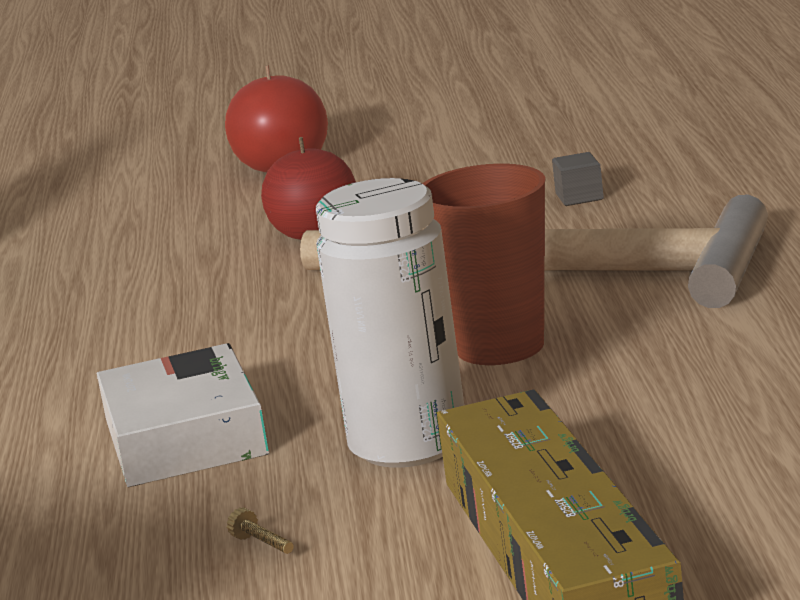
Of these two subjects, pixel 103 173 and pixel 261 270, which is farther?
pixel 103 173

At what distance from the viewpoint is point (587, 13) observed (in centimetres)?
175.6

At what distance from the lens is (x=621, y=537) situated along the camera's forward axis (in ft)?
2.704

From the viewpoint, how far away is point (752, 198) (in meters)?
1.209

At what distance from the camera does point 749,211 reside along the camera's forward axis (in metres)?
1.191

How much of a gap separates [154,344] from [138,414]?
0.543ft

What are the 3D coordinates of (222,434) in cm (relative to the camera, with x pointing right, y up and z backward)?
(-8.9, -6.8, -101.9)

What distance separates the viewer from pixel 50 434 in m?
1.088

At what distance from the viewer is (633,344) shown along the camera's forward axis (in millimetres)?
1097

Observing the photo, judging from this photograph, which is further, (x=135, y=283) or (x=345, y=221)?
(x=135, y=283)

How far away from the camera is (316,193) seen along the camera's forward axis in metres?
1.282

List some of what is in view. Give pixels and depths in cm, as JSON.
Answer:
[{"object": "box", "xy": [182, 414], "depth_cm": 101.7}]

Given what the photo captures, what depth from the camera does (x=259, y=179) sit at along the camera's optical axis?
1.448 metres

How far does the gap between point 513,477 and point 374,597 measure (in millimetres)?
80

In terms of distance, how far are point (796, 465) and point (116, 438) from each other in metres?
0.334

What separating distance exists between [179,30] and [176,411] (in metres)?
0.929

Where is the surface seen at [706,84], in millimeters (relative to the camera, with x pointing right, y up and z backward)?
(230, 162, -1519)
